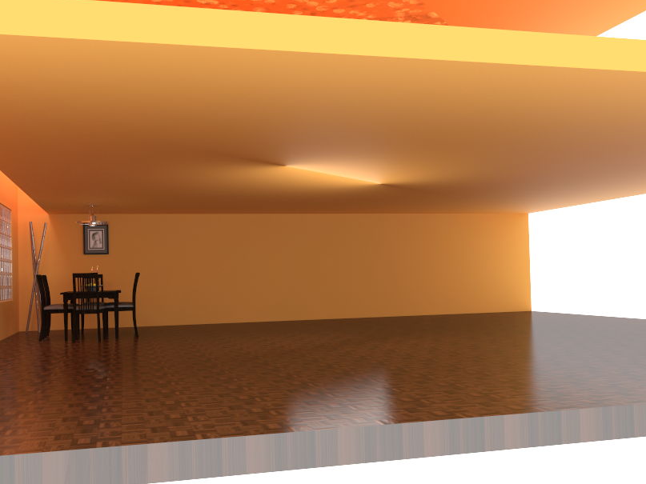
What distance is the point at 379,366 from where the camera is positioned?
538 cm

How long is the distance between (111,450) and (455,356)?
3581 millimetres

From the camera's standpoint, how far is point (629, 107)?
4.57 m

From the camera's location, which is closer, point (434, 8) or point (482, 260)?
point (434, 8)

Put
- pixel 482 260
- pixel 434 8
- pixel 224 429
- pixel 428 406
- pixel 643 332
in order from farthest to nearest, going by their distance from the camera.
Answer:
1. pixel 482 260
2. pixel 434 8
3. pixel 643 332
4. pixel 428 406
5. pixel 224 429

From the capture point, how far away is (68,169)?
6365mm

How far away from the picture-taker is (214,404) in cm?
388

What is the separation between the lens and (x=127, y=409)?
379cm

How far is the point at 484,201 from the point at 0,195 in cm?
651

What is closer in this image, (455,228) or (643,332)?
(643,332)

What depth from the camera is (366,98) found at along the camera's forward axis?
13.5ft

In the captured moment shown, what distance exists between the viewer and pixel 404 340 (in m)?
7.45

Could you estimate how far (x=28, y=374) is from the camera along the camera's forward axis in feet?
17.6

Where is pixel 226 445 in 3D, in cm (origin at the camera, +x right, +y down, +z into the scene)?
(-42, 88, 306)

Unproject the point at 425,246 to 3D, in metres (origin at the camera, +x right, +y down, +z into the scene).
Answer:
(1.73, 0.08, 12.03)

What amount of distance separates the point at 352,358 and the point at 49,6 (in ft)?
12.6

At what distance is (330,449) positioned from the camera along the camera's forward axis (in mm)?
3183

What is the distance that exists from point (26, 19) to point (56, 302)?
8127mm

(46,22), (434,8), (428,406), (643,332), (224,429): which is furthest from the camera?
(434,8)

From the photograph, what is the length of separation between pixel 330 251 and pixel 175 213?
2557 mm

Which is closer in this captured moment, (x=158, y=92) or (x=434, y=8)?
(x=158, y=92)

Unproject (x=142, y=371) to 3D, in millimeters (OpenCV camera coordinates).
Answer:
(-1379, 989, 5359)

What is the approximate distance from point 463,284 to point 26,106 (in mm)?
9227
